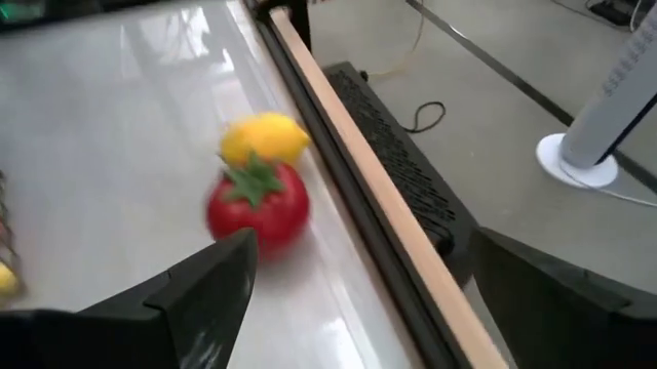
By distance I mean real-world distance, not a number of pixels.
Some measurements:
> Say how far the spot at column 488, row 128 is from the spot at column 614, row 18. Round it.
It comes to 1.35m.
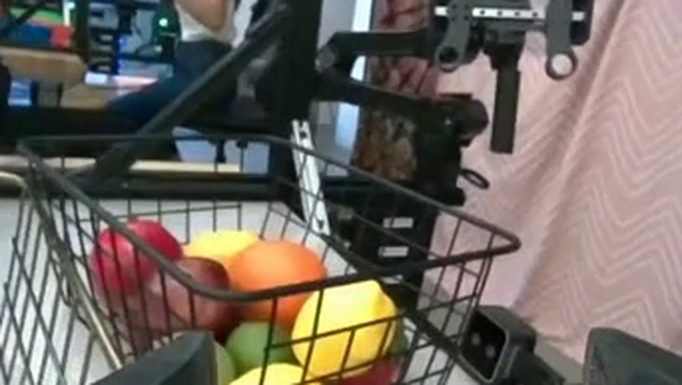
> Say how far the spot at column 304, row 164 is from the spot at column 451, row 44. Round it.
It comes to 0.23m.
